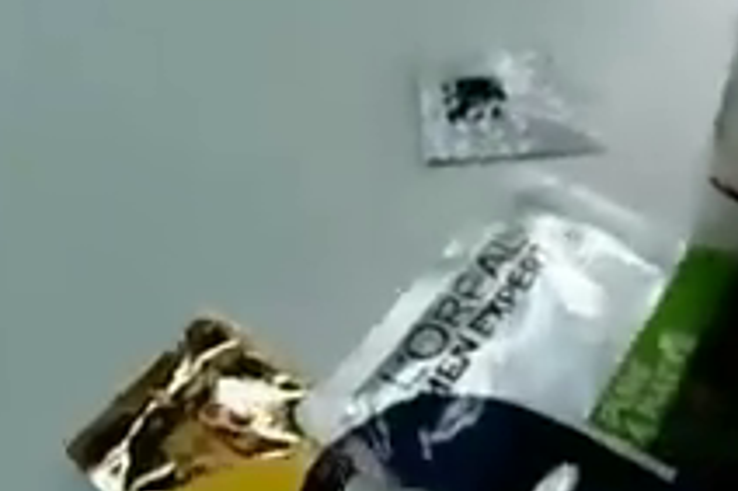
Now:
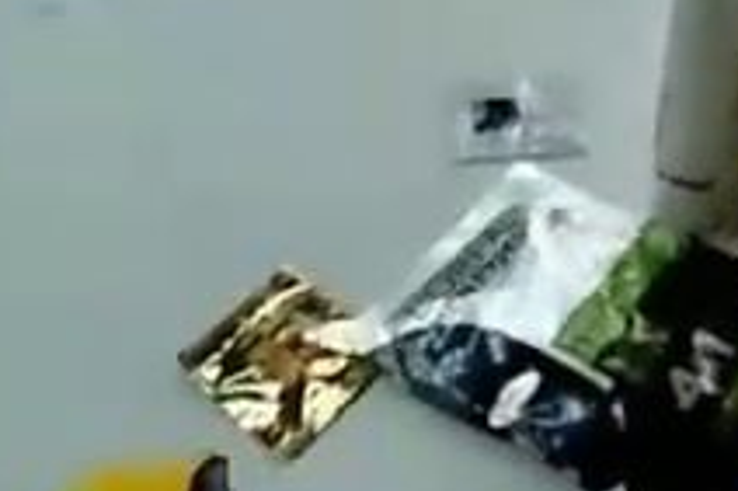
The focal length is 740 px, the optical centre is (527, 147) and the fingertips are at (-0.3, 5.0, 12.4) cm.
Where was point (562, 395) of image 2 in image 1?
out of view
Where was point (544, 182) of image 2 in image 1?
[555, 192]
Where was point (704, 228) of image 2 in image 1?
out of view
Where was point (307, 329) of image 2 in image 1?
[242, 406]
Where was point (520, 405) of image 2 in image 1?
out of view
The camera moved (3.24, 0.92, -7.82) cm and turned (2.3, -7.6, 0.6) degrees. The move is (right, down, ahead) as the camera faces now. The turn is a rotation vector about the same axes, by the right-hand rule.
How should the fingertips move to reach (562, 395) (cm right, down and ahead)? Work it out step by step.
In image 1: out of view, so can't triangulate
Estimated depth ≈ 24.1 cm
Right of the camera ≈ 1.2 cm
Down from the camera ≈ 8.4 cm
Offset = (right, down, depth) - fingertips = (1.2, 8.4, 24.1) - (-0.3, 5.0, 12.4) = (1.5, 3.4, 11.7) cm
Between the fingers? no
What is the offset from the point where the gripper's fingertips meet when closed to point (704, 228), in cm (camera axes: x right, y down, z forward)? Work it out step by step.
In image 1: out of view, so can't triangulate
Estimated depth ≈ 29.1 cm
Right of the camera ≈ 7.2 cm
Down from the camera ≈ 3.3 cm
Offset = (right, down, depth) - fingertips = (7.2, 3.3, 29.1) - (-0.3, 5.0, 12.4) = (7.5, -1.7, 16.7) cm
Between the fingers? no
